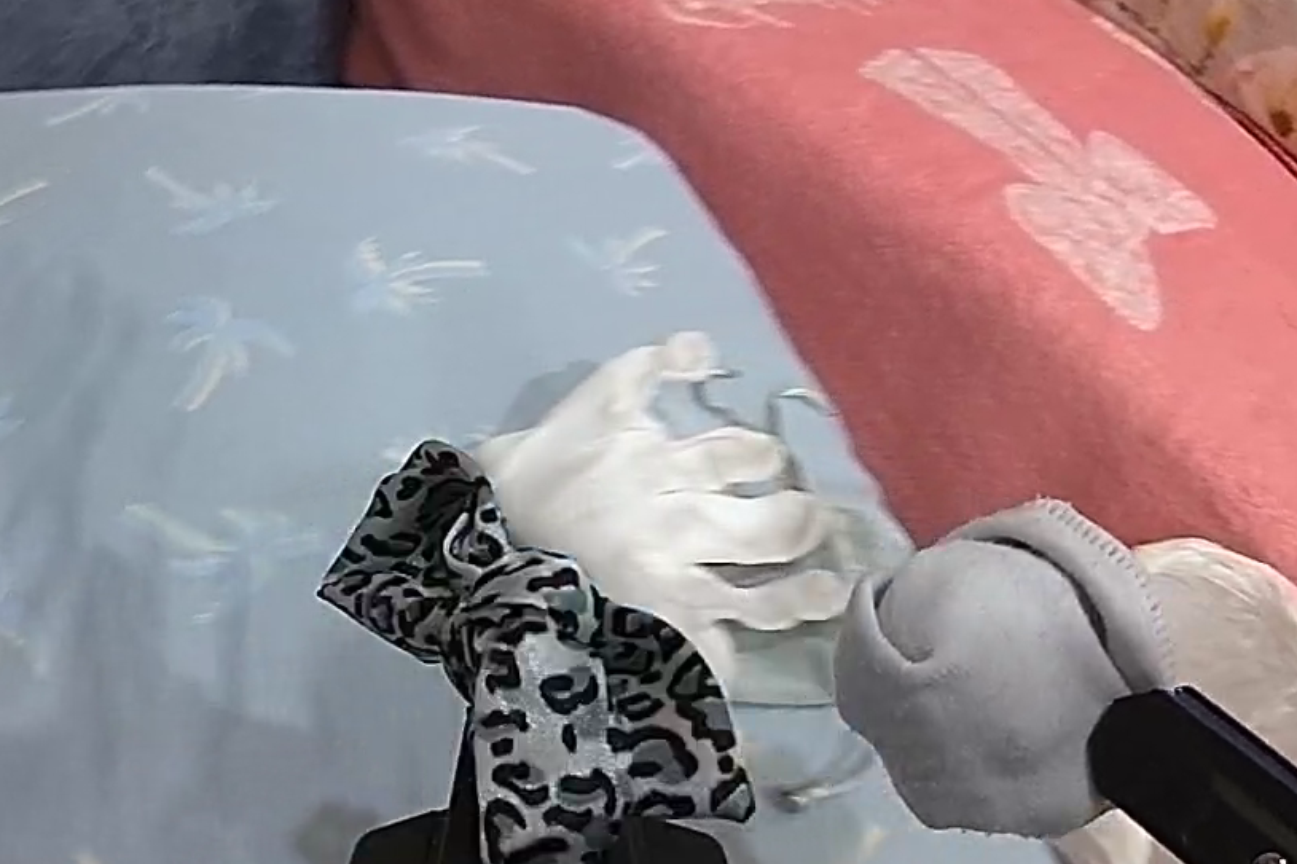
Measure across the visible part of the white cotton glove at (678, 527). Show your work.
Real size ~ 8.9 cm
Opposite edges: (575, 390), (755, 630)
Size in the image = sqrt((755 - 575)**2 + (630 - 390)**2) = 300 px
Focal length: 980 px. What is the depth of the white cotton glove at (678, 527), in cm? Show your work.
Distance = focal length * real size / size in the image = 980 * 8.9 / 300 = 29.1 cm
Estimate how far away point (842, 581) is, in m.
0.294
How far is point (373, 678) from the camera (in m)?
0.250
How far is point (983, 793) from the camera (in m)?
0.133
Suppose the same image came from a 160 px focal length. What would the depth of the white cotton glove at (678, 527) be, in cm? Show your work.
Distance = focal length * real size / size in the image = 160 * 8.9 / 300 = 4.7 cm
